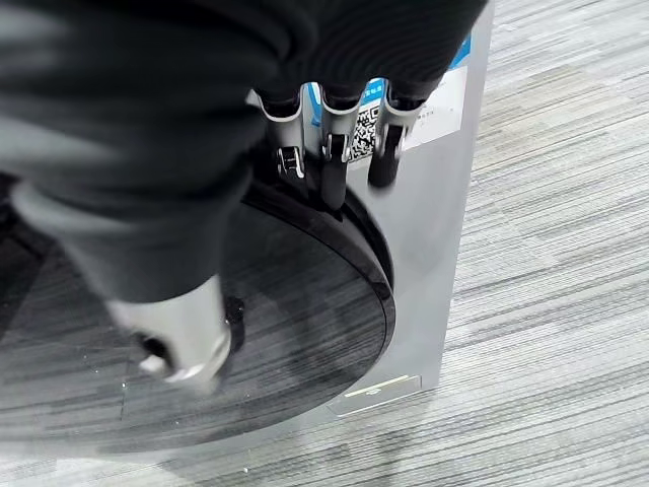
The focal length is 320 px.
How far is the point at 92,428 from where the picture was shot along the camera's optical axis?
321 mm

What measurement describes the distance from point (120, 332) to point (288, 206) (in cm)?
14.0

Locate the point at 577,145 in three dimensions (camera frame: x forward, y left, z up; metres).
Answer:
(0.754, -0.632, 0.267)

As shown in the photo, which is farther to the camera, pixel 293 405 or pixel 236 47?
pixel 293 405

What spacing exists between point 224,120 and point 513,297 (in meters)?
0.67

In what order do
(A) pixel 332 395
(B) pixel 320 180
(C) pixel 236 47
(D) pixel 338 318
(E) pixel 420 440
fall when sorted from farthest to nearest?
(E) pixel 420 440
(A) pixel 332 395
(D) pixel 338 318
(B) pixel 320 180
(C) pixel 236 47

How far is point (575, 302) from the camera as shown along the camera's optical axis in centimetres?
56.8

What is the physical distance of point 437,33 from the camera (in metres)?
0.07

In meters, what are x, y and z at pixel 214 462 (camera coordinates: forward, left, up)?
(0.598, 0.176, -0.379)

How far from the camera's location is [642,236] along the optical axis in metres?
0.60

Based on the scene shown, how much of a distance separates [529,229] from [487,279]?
152 mm

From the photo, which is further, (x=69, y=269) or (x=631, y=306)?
(x=631, y=306)

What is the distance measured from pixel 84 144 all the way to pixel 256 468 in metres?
0.65

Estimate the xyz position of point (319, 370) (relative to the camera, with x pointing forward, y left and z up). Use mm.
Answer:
(313, -11, -110)

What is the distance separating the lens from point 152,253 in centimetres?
8.7

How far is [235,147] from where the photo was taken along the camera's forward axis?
6.9 cm

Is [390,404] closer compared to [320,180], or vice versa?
[320,180]

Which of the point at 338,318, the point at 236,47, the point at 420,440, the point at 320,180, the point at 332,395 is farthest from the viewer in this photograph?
the point at 420,440

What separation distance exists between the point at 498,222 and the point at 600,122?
0.41m

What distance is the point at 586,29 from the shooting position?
3.260 feet

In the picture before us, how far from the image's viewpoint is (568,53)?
94.9cm

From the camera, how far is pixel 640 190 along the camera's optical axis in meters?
0.65

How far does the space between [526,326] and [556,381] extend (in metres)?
0.10
